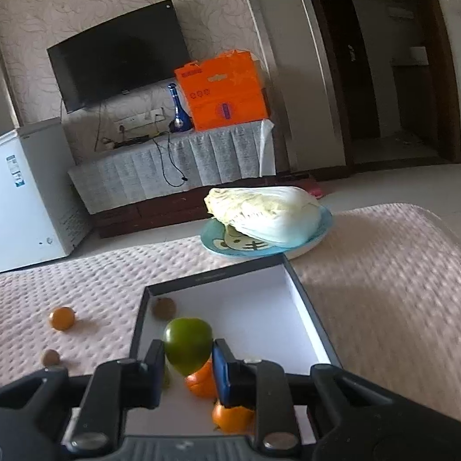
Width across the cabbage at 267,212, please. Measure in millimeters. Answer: I'd say 75 mm.
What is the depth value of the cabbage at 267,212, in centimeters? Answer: That's 43 cm.
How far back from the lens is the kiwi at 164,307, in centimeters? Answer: Roughly 39 cm.
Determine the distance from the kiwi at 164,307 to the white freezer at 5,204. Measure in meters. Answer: Best guess: 1.82 m.
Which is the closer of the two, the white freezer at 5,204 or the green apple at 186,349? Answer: The green apple is the nearer one.
